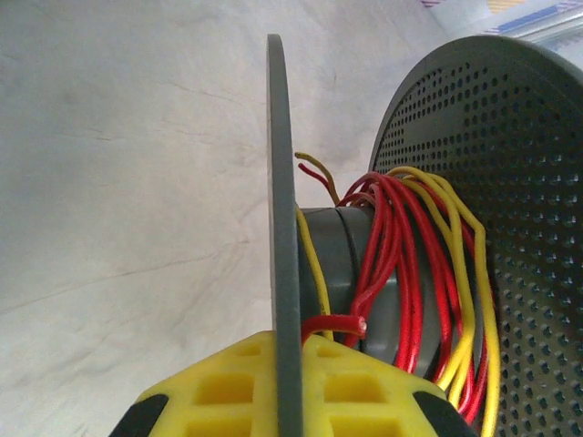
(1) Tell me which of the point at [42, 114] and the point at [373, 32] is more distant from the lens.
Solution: the point at [373, 32]
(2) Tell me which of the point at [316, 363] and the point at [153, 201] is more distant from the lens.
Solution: the point at [153, 201]
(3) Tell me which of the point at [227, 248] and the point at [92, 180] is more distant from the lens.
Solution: the point at [227, 248]
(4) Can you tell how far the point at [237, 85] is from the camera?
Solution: about 11.3 inches
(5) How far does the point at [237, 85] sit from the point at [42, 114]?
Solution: about 5.7 inches
